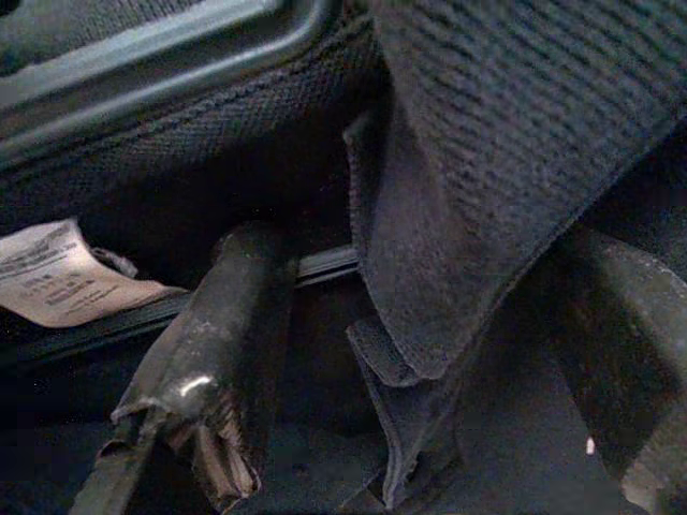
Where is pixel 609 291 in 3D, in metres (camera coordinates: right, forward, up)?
(0.040, 0.066, -0.006)

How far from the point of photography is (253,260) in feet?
0.236

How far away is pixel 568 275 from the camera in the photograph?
7.6 centimetres

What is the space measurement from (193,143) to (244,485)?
0.165 ft

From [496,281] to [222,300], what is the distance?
0.040m

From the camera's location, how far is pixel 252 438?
62 millimetres

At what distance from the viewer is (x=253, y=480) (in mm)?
63

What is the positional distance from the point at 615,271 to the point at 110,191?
7.9 cm

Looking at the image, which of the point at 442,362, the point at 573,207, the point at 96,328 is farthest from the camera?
the point at 96,328

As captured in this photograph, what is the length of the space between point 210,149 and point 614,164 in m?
0.057

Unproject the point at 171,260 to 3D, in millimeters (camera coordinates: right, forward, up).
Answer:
(-40, 100, -2)

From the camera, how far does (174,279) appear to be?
0.341 ft

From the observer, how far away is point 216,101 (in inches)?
2.37

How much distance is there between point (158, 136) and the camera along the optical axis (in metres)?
0.062

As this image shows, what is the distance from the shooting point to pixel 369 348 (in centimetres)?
11.1

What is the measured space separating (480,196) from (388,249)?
0.023 metres

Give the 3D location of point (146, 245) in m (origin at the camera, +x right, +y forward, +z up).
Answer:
(-0.043, 0.093, 0.001)

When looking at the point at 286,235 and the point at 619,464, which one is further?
the point at 286,235

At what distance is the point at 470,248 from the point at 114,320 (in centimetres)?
9.0

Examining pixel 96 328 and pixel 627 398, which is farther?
pixel 96 328

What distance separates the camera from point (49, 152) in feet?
0.199

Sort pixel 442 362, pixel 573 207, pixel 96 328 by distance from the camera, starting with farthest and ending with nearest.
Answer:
1. pixel 96 328
2. pixel 442 362
3. pixel 573 207

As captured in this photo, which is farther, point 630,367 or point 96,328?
point 96,328
